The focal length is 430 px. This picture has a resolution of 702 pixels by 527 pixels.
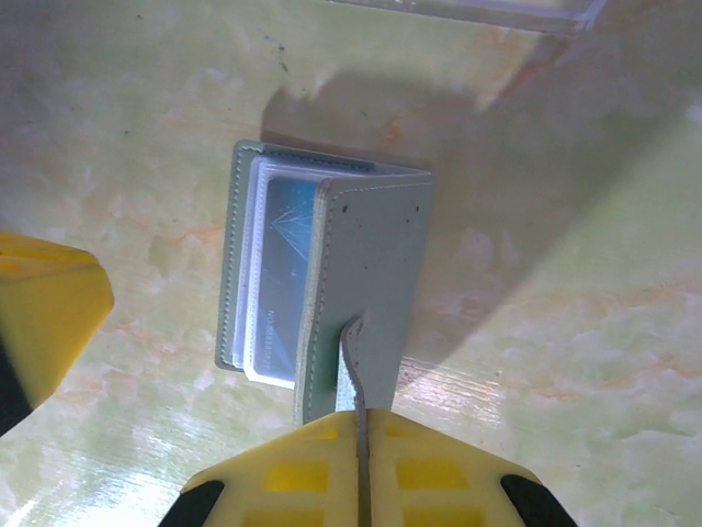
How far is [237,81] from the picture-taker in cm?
17.5

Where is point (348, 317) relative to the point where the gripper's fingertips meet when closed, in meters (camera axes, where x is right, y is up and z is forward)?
(-0.003, 0.021, 0.032)

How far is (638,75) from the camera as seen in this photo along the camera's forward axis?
0.148 m

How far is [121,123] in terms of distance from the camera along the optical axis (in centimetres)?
18.9

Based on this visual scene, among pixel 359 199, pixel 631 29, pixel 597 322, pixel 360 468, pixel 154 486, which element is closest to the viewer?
pixel 360 468

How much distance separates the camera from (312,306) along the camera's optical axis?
109 mm

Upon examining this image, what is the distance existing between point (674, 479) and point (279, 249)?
0.193 meters

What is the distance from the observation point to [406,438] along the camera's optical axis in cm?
7.6

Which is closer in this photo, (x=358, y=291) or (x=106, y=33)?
(x=358, y=291)

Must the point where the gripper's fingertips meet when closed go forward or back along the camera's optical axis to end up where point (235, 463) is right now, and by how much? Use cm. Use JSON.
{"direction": "back", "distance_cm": 2.4}

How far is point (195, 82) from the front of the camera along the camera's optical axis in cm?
17.8

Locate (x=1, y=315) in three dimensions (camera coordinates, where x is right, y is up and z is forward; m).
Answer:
(-0.081, -0.012, 0.097)

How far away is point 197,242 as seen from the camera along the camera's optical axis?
19.5 centimetres

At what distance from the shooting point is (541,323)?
17.5 centimetres

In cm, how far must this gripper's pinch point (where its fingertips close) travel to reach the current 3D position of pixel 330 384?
2.9

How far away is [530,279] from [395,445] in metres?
0.120

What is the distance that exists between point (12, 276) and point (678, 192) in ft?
0.690

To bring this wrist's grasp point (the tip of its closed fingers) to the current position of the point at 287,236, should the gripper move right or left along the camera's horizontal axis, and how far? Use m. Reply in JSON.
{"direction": "left", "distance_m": 0.028}

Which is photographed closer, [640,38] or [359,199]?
[359,199]

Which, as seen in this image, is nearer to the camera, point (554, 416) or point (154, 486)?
point (554, 416)

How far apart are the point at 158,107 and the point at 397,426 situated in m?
0.170

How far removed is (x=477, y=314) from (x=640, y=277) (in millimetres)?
63

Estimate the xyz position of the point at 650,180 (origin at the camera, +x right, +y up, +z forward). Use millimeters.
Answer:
(109, 31, 155)

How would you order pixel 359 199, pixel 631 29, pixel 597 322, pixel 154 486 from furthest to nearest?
pixel 154 486
pixel 597 322
pixel 631 29
pixel 359 199

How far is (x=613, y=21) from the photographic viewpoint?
0.146m

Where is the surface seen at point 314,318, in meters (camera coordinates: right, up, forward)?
(-0.010, -0.014, 0.109)

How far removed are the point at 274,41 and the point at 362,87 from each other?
4.0 centimetres
